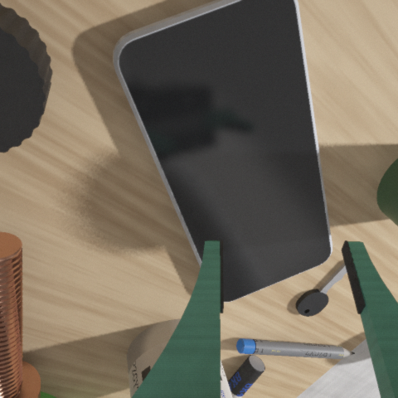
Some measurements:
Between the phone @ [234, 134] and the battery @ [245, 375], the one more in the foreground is the phone.
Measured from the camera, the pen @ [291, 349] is 27.9 cm away.
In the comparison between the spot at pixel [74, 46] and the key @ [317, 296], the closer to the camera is the spot at pixel [74, 46].
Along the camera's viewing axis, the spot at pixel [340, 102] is 19.3 cm out.
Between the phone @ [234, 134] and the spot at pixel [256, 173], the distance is 2.5 cm.
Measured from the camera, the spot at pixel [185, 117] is 17.0 cm away.
